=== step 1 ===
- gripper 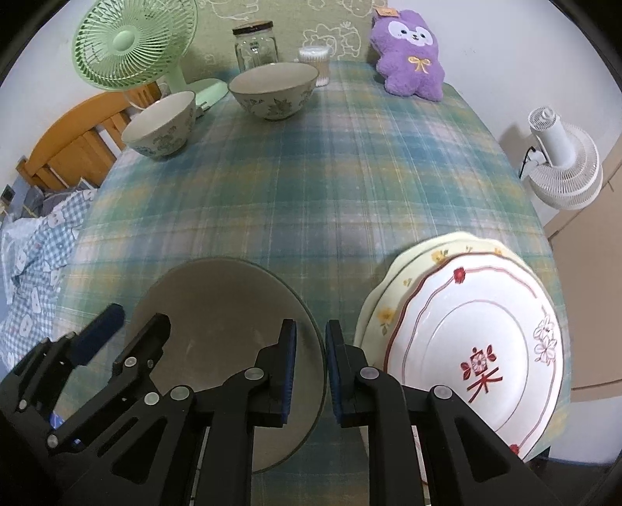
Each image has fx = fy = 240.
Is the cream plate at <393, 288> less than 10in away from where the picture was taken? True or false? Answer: true
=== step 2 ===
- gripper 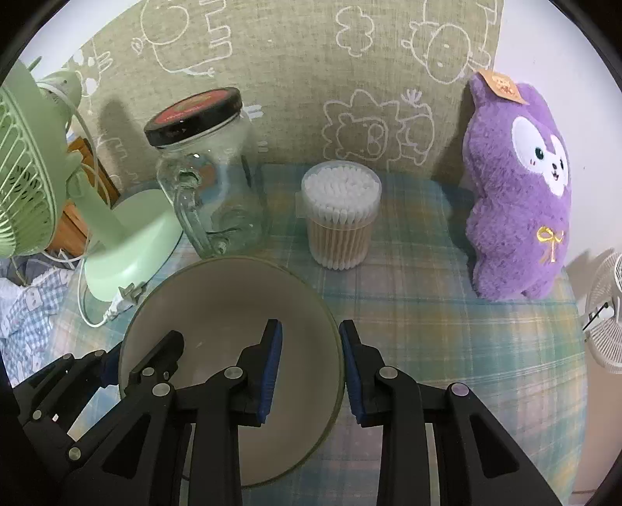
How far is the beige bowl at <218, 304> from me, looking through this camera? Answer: approx. 5.5in
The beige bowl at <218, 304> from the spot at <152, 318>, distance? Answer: approx. 1.8in
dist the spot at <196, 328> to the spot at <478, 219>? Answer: approx. 9.2in
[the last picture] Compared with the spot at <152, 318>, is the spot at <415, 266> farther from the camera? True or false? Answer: true
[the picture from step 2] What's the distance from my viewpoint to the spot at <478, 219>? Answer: approx. 6.5in
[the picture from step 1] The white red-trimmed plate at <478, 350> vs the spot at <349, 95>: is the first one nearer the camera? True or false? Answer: true
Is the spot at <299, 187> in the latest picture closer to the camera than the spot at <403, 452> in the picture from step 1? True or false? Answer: false
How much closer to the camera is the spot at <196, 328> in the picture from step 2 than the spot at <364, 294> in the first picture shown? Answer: 2.3in
